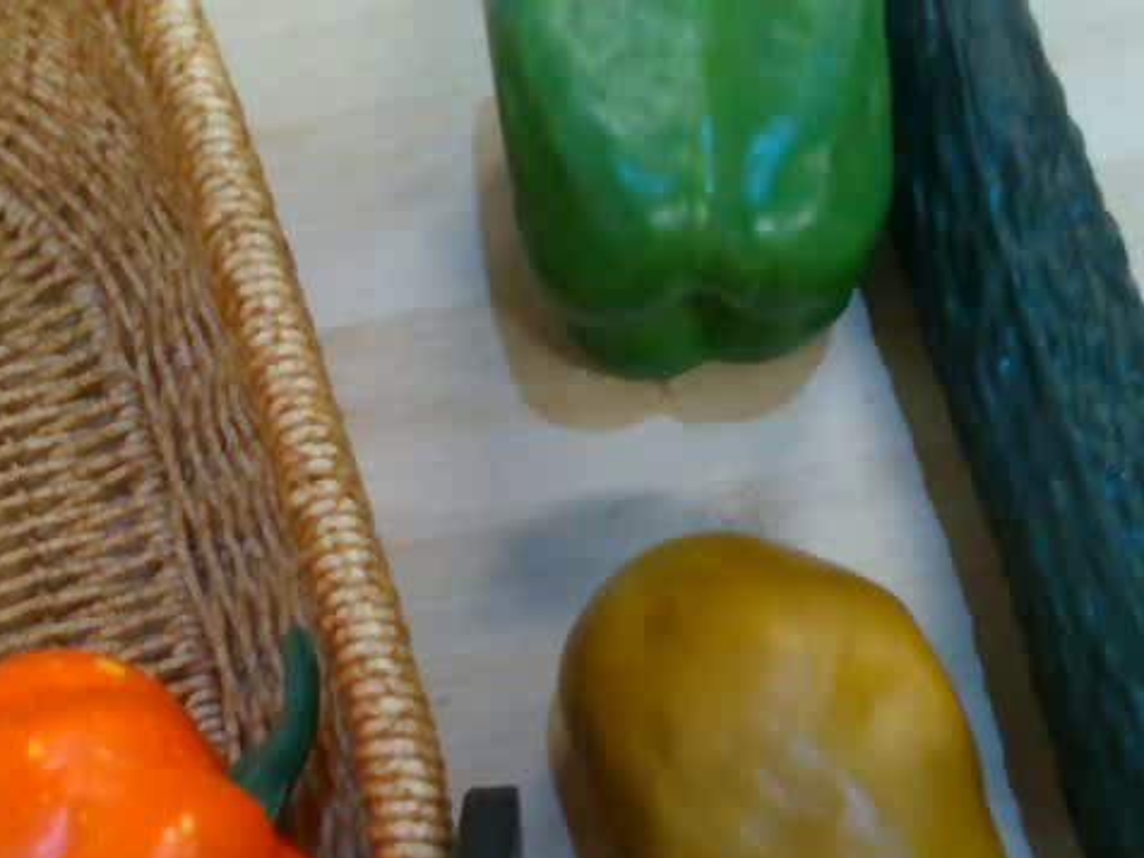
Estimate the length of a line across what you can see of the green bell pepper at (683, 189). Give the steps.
Real size ≈ 6.3 cm
Edge pixels: (513, 189), (890, 189)
Size in the image = 890 - 513 = 377 px
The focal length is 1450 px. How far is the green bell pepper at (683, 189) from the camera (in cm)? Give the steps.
Distance from the camera = focal length × real size / size in the image = 1450 × 6.3 / 377 = 24.2 cm
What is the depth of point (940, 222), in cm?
25.1
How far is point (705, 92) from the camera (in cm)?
23.2
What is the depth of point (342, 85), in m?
0.310
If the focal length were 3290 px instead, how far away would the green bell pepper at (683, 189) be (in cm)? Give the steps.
Distance from the camera = focal length × real size / size in the image = 3290 × 6.3 / 377 = 55.0 cm
